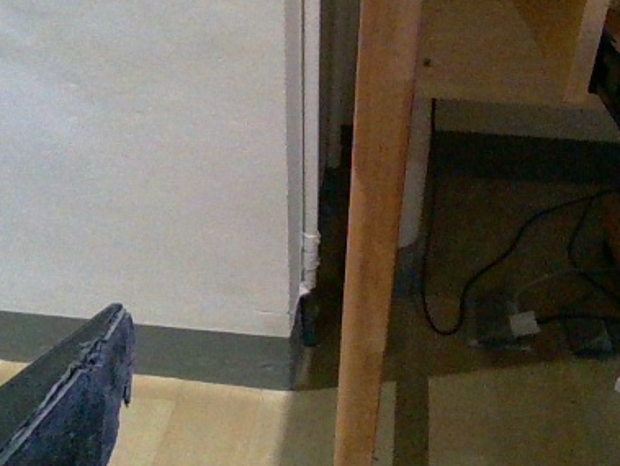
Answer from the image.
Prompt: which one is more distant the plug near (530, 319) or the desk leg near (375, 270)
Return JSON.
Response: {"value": "plug"}

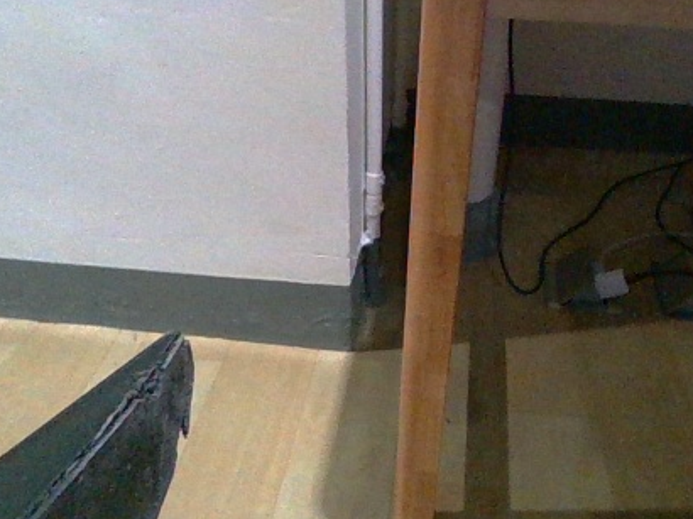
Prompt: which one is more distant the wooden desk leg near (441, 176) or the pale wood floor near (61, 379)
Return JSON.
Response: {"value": "pale wood floor"}

